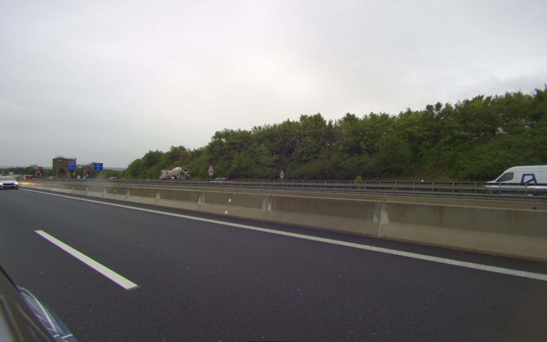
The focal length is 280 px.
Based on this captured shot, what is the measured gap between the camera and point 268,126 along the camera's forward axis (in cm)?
6830

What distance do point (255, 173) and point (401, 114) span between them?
30.1 m

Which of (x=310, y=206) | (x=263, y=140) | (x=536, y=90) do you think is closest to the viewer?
(x=310, y=206)

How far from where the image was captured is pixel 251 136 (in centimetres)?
6527

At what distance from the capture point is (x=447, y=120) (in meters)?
39.8

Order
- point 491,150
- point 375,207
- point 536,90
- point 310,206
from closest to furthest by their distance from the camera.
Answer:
point 375,207 < point 310,206 < point 491,150 < point 536,90

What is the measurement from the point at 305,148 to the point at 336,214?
47666mm

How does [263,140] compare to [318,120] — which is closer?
[318,120]

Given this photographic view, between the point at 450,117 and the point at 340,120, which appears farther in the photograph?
the point at 340,120

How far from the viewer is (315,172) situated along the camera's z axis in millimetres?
49651

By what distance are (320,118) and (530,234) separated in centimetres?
5665

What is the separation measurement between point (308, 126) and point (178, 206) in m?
46.0

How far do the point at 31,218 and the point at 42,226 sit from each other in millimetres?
2360

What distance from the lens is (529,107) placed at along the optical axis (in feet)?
123

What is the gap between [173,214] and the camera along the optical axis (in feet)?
36.2

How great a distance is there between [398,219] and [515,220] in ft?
6.36

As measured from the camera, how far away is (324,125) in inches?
2102

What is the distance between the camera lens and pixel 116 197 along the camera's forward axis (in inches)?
661

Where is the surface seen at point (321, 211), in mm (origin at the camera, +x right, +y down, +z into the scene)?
(1376, 1068, 7534)

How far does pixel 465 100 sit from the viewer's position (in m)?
41.1

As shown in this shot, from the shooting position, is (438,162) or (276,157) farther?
(276,157)

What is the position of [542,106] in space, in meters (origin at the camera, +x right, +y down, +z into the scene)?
(34.48, -7.74, 35.83)

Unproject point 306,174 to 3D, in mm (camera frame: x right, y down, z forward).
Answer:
(6749, 756, 51454)
